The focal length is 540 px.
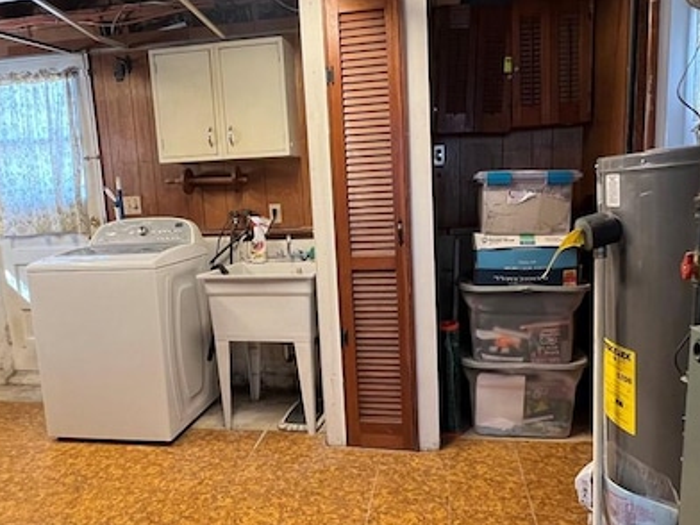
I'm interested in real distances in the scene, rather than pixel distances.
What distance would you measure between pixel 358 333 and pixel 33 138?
8.89 feet

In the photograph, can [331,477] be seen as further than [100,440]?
No

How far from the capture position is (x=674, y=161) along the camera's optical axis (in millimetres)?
1155

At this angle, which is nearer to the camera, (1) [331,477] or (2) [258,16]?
(1) [331,477]

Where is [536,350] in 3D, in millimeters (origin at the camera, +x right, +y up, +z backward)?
(914, -436, -2660)

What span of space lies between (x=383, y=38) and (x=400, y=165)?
0.56 m

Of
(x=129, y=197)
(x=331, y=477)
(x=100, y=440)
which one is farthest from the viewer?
(x=129, y=197)

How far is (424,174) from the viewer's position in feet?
8.23

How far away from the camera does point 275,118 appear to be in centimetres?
318

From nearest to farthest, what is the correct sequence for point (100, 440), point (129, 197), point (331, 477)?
point (331, 477) < point (100, 440) < point (129, 197)

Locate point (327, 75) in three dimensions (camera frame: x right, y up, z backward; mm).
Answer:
(-103, 846, -2497)

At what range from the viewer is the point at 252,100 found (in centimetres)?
318

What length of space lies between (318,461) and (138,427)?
39.9 inches

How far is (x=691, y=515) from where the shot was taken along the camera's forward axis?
3.21 feet

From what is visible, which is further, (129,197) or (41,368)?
(129,197)

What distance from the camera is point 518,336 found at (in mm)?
2675

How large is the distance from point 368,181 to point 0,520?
84.9 inches

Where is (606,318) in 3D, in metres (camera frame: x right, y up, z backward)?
(0.65, -0.14, -1.38)

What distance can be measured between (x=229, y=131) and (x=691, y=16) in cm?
229

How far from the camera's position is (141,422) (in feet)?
9.31

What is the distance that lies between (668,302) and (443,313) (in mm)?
2027

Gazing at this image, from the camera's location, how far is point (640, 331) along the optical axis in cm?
125

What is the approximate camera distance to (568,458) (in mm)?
2521
